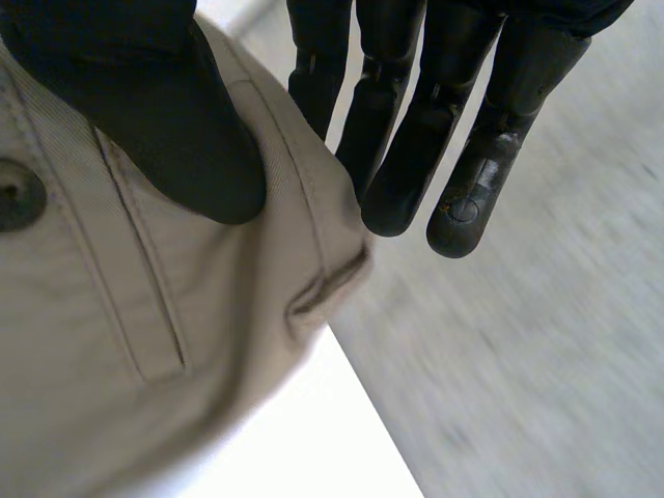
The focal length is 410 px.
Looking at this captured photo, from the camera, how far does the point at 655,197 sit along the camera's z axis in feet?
1.47

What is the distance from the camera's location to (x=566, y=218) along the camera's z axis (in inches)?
19.02

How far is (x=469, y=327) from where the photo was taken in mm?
503

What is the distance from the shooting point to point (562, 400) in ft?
1.46

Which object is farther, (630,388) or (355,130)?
(630,388)

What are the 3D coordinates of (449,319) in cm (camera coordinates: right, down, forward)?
(15.3, 9.3, 51.6)

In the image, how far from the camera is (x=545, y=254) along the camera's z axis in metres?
0.48

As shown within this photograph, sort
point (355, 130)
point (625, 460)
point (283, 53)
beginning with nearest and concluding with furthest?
1. point (355, 130)
2. point (625, 460)
3. point (283, 53)

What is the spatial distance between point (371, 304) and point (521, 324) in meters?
0.19

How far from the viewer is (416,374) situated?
51.8cm

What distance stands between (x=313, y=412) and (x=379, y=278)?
22.9 cm

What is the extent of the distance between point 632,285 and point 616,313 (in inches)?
1.37

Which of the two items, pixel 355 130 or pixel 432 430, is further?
pixel 432 430

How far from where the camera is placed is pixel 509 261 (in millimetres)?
500

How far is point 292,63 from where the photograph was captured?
73.2cm

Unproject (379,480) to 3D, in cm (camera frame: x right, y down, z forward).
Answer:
(5.2, 24.0, 41.3)

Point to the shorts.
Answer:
(125, 342)

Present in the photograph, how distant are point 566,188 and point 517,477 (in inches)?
13.30
